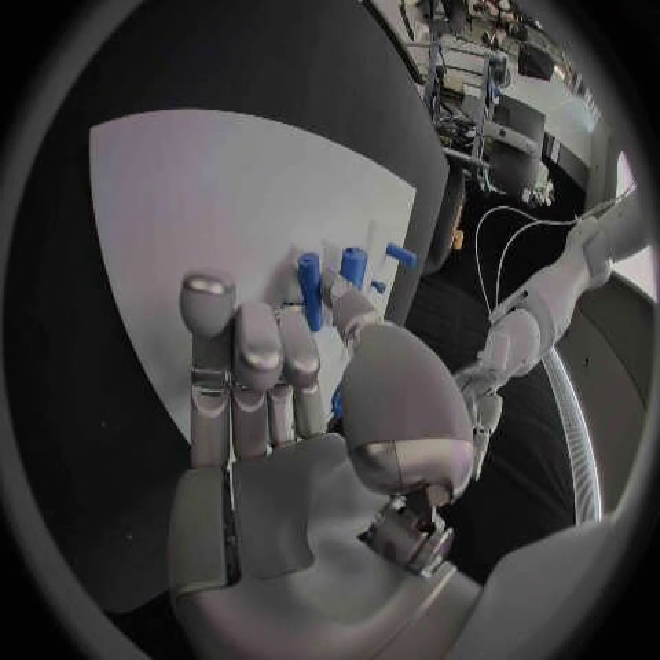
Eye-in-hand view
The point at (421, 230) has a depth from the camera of 0.41 m.
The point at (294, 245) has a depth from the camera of 0.13 m.
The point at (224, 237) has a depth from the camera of 0.09 m.
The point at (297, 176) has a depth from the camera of 0.10 m.
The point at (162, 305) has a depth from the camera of 0.07 m.
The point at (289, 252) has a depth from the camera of 0.13 m.
